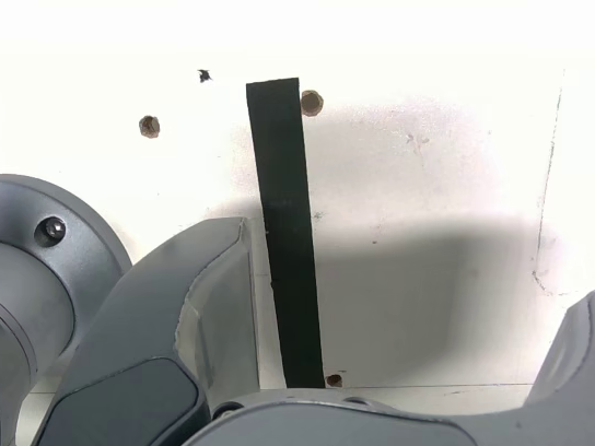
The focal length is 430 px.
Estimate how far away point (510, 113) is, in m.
0.155
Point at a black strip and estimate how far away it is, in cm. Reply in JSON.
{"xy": [272, 100], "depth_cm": 16.2}
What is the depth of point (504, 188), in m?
0.167
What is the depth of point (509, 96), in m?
0.152
